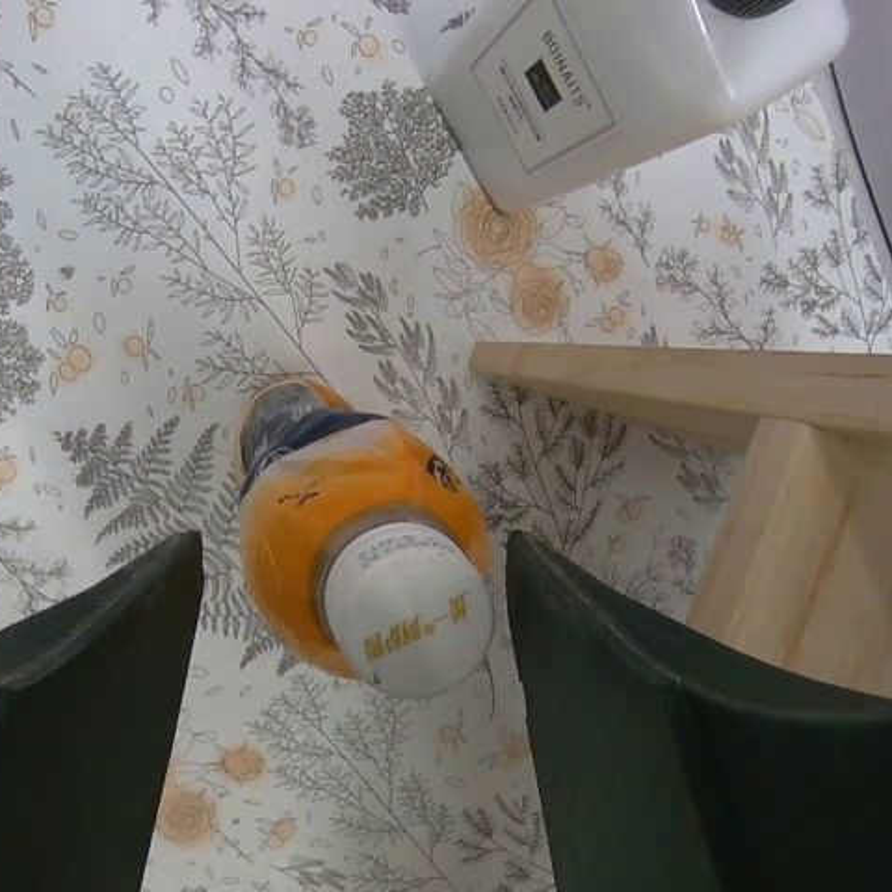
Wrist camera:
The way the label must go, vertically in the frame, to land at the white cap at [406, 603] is down.
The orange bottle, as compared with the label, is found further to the left in the image.
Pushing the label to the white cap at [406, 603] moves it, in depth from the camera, closer
